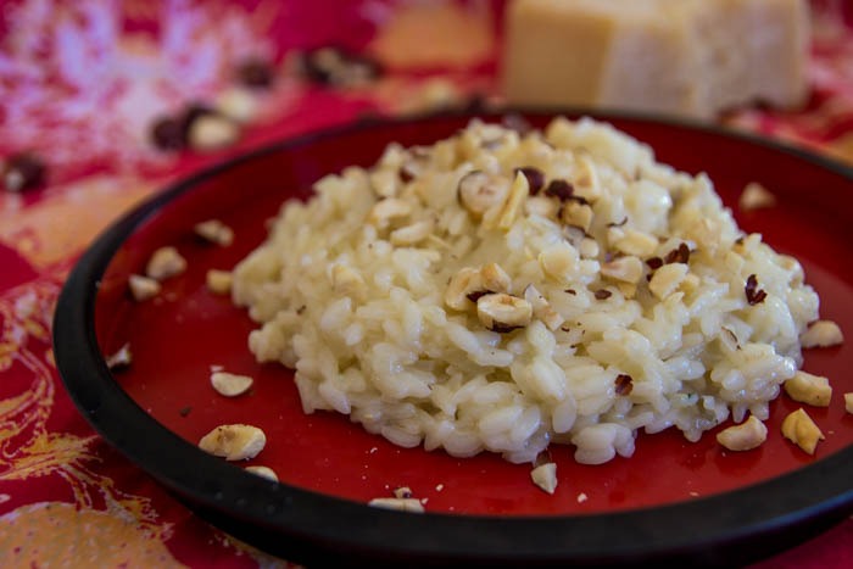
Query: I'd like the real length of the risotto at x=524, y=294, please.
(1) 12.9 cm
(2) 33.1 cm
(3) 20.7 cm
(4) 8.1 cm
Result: (1)
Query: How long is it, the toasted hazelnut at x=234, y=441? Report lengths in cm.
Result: 1.4 cm
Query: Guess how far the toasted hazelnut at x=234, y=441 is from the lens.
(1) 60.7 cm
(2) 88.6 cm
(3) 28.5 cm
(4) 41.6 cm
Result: (3)
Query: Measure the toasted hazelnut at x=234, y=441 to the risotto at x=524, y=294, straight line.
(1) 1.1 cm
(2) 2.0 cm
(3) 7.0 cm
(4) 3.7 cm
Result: (3)
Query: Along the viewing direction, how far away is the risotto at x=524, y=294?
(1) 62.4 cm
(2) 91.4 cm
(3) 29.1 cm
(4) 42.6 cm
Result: (3)
